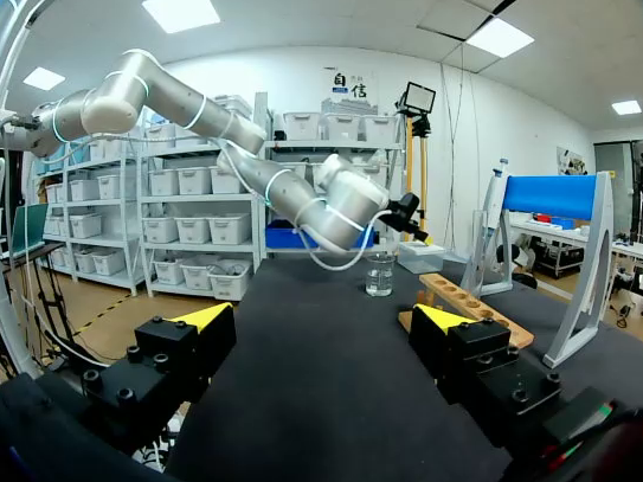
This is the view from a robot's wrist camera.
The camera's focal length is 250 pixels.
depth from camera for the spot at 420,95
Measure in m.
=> 1.56 meters
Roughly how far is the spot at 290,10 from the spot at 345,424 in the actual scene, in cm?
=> 256 centimeters
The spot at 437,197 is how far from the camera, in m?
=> 2.50 meters
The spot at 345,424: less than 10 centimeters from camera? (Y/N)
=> N
